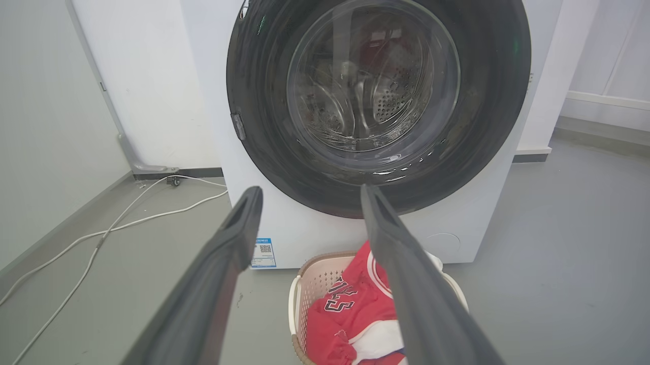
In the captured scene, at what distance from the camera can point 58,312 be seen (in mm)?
622

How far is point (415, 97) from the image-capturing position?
0.483 metres

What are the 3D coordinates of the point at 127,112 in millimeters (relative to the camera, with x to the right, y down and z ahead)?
(-843, -273, 1050)

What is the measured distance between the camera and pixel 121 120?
107.1 cm

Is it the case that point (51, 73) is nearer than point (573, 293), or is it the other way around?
point (573, 293)

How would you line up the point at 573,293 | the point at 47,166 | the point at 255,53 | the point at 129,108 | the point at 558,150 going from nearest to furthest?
the point at 255,53
the point at 573,293
the point at 47,166
the point at 129,108
the point at 558,150

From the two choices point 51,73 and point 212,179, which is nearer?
point 51,73

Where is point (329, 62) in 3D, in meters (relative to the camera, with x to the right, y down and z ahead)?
(0.012, -0.202, 0.442)

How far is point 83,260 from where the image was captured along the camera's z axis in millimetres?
779

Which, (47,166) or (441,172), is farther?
(47,166)

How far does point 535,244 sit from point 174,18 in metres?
1.423

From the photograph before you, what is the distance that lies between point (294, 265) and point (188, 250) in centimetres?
38.5

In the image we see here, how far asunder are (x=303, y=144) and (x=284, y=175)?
0.072 m

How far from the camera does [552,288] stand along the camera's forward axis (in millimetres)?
605

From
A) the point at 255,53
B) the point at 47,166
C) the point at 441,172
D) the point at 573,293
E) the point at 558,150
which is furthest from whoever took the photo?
the point at 558,150

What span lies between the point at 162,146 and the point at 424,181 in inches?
45.05

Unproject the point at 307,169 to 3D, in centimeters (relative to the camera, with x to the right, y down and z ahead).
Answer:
(-3.0, -1.1, 49.0)

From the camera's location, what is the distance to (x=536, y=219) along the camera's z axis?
82.6 cm

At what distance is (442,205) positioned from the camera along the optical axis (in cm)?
56.3

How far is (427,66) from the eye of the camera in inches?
17.24

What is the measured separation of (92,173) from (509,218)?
1.558 m

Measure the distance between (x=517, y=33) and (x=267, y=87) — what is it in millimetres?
392

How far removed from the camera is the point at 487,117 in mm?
423
